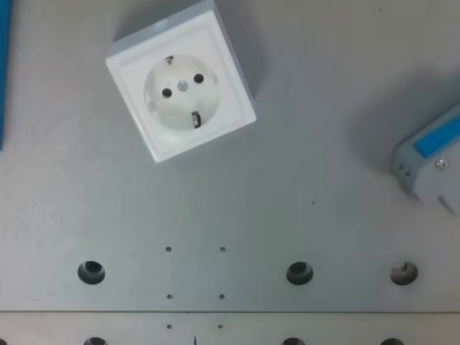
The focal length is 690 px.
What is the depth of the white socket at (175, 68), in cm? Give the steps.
True size ≈ 6.7 cm
Edges: (156, 24), (207, 141)
Apparent size = sqrt((207 - 156)^2 + (141 - 24)^2) = 128 px
Depth = focal length * true size / apparent size = 690 * 6.7 / 128 = 36.1 cm
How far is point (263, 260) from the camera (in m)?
0.468
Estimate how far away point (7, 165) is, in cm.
43.3
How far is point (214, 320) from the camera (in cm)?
48.9
